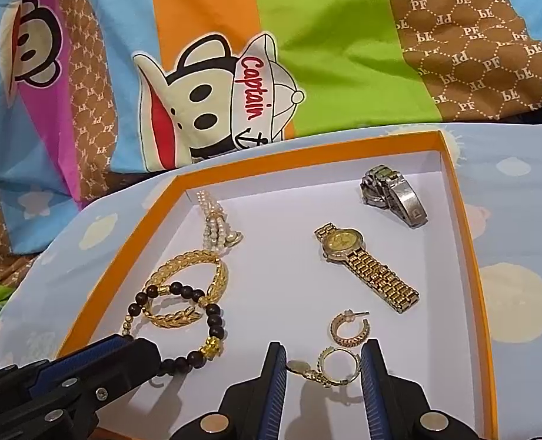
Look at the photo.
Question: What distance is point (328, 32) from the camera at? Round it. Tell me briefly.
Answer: The image puts point (328, 32) at a depth of 0.37 m.

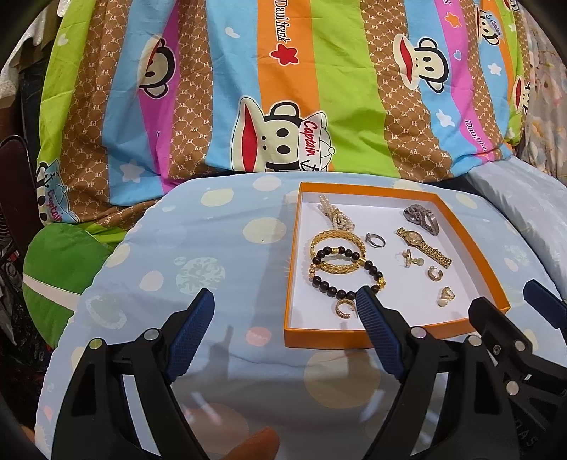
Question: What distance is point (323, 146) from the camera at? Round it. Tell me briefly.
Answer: The image puts point (323, 146) at a depth of 0.44 m.

